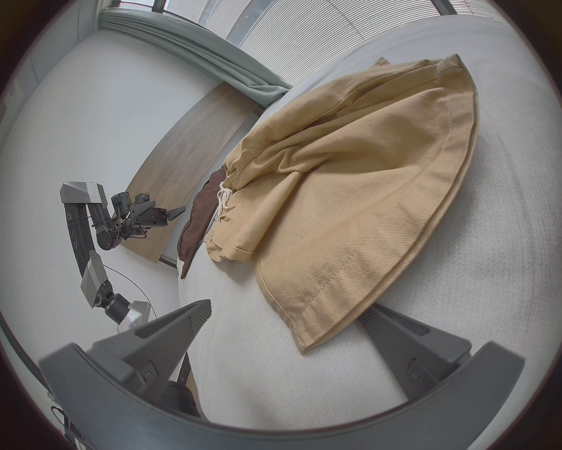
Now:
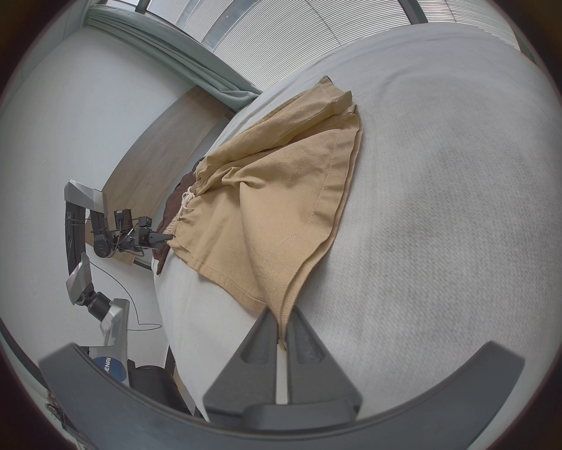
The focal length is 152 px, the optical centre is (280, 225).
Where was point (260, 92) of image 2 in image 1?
[290, 87]
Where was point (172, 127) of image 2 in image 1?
[200, 124]
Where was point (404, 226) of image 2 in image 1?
out of view
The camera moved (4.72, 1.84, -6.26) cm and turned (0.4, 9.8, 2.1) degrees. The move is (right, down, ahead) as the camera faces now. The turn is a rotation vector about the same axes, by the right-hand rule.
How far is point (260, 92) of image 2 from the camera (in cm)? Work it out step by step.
Same point in image 1: (290, 87)
Lens distortion: too large to triangulate
Depth by eye ≈ 98.1 cm
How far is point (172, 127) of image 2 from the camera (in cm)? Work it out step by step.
Same point in image 1: (200, 124)
Lens distortion: too large to triangulate
Depth by eye ≈ 84.5 cm
